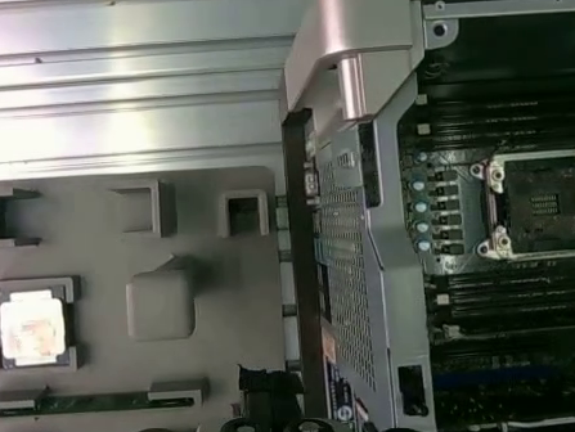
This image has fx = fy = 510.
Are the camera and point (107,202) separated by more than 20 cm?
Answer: Yes
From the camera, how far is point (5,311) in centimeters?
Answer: The depth is 32.9 cm.
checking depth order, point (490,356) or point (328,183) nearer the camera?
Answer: Point (328,183) is nearer the lens.
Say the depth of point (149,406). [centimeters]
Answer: It's 33.7 cm away.
